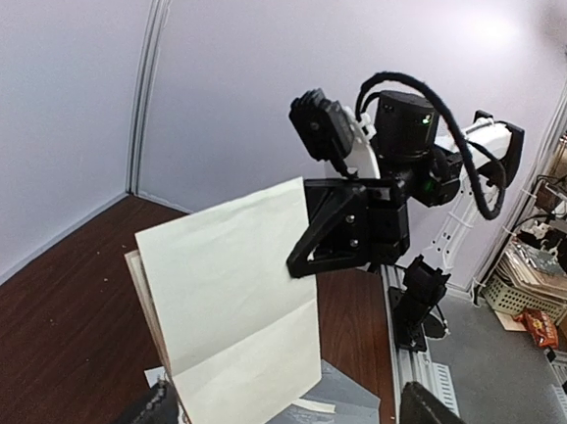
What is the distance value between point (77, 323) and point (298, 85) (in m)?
0.653

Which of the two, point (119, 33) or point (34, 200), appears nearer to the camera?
point (34, 200)

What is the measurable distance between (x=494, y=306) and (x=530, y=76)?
608 millimetres

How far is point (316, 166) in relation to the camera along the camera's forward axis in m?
0.784

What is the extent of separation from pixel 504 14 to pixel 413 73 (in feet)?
0.939

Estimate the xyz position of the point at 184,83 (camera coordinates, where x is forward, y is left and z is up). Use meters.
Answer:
(0.769, 0.247, 0.326)

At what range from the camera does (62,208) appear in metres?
0.614

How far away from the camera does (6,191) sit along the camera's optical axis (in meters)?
0.442

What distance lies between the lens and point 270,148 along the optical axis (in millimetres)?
789

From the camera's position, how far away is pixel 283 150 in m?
0.786

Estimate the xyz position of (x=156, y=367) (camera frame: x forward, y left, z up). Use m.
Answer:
(0.409, 0.181, -0.219)

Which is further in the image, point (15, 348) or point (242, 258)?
point (15, 348)

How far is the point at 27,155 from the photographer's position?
476 mm

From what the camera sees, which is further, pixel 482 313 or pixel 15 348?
pixel 482 313

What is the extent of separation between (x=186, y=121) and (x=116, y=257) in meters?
0.389

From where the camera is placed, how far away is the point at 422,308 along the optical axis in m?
0.599

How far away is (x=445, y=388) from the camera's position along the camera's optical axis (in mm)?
488
